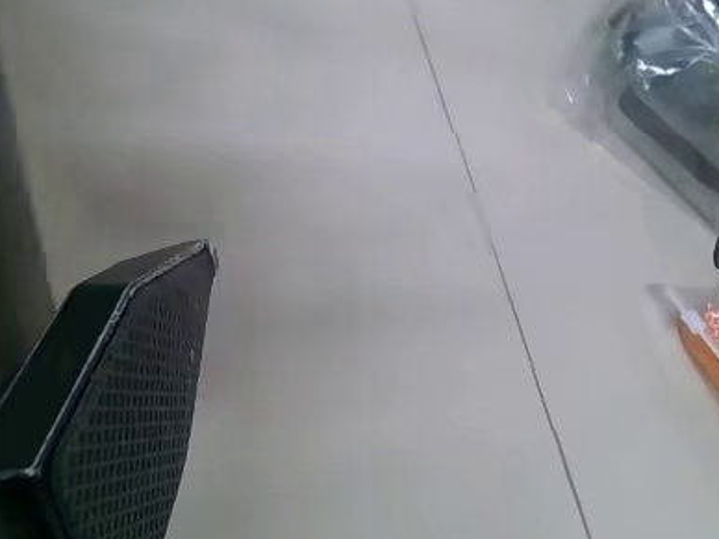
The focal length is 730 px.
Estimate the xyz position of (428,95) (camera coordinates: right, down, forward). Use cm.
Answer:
(3.6, -9.1, 37.7)

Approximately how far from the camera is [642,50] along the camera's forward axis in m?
0.418

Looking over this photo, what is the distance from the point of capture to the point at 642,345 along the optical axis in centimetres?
39.2

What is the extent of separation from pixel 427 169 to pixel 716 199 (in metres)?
0.206

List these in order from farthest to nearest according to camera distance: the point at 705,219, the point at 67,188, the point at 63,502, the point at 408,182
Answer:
the point at 705,219
the point at 408,182
the point at 67,188
the point at 63,502

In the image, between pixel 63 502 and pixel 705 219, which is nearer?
pixel 63 502

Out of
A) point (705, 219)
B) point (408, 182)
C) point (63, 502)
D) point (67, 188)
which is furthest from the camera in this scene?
point (705, 219)

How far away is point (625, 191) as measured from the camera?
0.439m

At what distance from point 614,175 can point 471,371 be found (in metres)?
0.188

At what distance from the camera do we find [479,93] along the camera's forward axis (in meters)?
0.401

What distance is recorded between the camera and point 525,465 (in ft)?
1.046

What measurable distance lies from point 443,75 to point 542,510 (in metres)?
0.223

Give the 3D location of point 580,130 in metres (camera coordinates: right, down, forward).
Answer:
(0.134, -0.084, 0.437)

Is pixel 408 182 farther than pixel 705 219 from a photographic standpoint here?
No

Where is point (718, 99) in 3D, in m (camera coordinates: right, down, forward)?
(0.209, -0.099, 0.416)

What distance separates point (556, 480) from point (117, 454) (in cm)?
28.8

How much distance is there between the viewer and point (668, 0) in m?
0.426

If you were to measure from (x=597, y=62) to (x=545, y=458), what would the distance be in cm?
23.1

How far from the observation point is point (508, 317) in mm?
347

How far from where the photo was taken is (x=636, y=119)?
1.401ft

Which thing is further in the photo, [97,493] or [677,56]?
[677,56]

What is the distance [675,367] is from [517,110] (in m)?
0.167

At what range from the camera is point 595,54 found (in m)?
0.423
